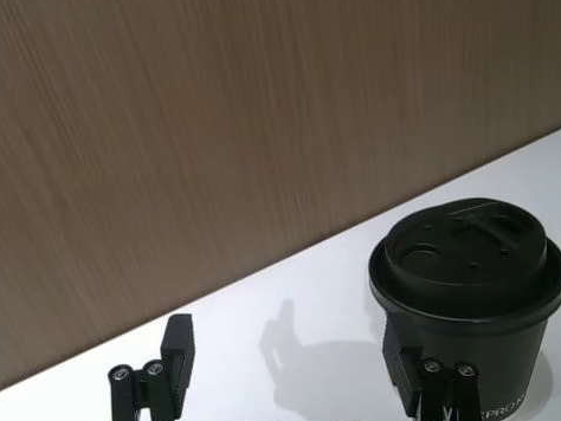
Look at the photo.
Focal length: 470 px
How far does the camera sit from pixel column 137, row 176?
The depth of pixel column 137, row 176 is 34.9cm.

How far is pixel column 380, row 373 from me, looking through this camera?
Looking through the camera, pixel column 380, row 373 is about 29.8cm away.

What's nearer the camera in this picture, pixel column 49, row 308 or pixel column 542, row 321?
In the depth comparison of pixel column 49, row 308 and pixel column 542, row 321, the closer one is pixel column 542, row 321.

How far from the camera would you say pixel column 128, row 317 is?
The depth of pixel column 128, row 317 is 38.5cm.

